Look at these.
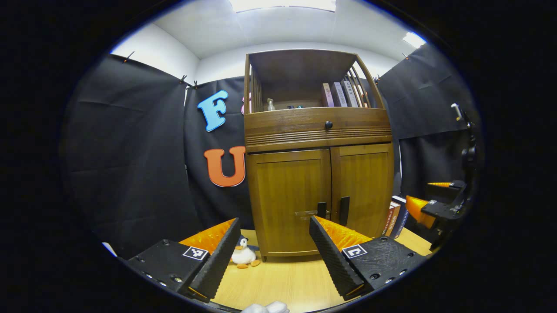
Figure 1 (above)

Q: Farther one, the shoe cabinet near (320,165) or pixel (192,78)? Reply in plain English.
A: I'd go with pixel (192,78).
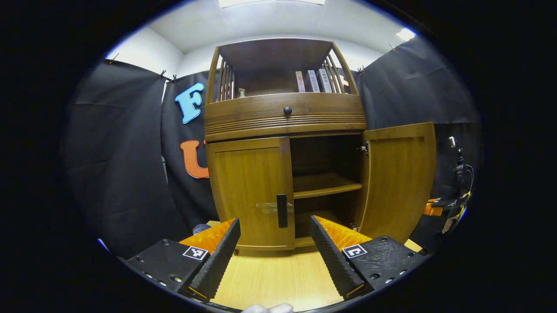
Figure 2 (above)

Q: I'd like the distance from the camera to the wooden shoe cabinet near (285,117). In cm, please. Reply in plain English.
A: Around 38.5cm.
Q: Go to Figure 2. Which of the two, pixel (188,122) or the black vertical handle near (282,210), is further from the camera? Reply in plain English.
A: It's pixel (188,122).
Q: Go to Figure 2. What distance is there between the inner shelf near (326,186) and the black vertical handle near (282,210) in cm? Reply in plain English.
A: roughly 18.1cm
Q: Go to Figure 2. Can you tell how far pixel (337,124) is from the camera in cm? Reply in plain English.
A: It's 37.8cm away.
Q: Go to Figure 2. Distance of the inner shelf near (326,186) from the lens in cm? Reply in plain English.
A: About 45.5cm from the camera.
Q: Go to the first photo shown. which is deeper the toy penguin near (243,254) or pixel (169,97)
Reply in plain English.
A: Looks like pixel (169,97).
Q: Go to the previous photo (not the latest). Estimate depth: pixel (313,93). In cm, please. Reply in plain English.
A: Close to 77.8cm.
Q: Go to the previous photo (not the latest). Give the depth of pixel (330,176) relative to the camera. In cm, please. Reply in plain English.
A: Its depth is about 41.6cm.
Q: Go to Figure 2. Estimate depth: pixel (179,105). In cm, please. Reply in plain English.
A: I'd estimate 77.9cm.
